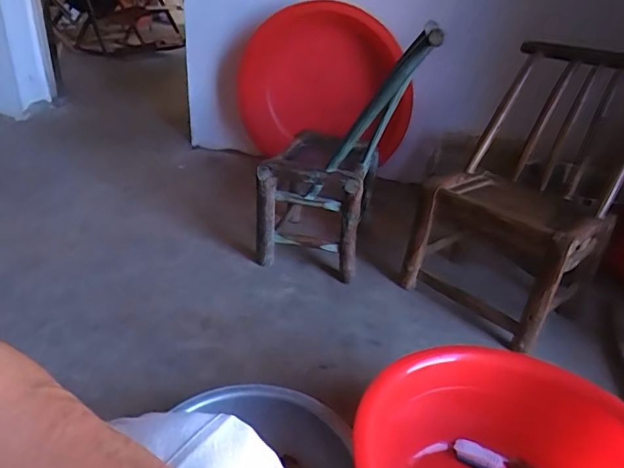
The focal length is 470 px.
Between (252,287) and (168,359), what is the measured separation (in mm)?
291

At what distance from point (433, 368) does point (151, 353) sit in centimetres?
60.9

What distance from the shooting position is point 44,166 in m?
1.985

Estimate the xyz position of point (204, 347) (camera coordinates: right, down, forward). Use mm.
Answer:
(-233, 246, 1026)

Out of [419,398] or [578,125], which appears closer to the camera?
[419,398]

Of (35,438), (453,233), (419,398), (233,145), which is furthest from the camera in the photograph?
(233,145)

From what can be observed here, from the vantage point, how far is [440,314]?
1.209 metres

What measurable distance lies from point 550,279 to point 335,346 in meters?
0.480

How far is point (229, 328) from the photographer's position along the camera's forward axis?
1079mm

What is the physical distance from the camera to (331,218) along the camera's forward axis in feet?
4.940

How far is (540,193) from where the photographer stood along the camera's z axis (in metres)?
1.140

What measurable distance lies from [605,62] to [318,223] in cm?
88.9

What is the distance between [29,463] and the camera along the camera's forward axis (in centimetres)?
24.3

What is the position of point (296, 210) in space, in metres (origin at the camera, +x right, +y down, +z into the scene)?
(-0.049, -0.074, 1.505)

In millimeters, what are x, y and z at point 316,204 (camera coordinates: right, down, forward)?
(13, -77, 1211)

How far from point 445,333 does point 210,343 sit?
547mm

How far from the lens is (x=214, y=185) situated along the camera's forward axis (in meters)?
1.862

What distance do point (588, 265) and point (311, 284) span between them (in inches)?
28.35

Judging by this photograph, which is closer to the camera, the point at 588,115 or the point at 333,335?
the point at 333,335

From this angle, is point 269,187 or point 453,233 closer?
point 269,187

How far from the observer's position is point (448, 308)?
47.86 inches

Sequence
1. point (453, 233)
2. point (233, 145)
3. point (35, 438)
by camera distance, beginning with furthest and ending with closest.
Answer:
1. point (233, 145)
2. point (453, 233)
3. point (35, 438)

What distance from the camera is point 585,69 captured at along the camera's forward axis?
1281 millimetres
